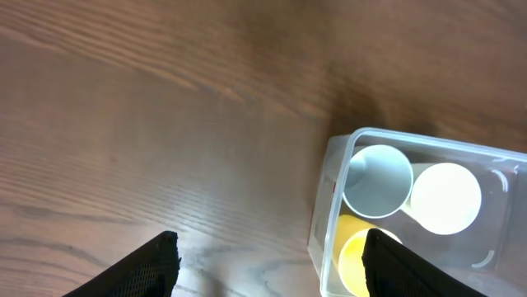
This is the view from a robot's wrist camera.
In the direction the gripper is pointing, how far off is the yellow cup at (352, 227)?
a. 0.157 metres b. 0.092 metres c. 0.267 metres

a

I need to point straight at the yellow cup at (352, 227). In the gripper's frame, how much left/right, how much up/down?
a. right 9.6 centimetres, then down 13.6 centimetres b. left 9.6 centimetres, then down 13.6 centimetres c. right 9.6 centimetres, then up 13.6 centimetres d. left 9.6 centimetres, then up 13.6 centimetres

a

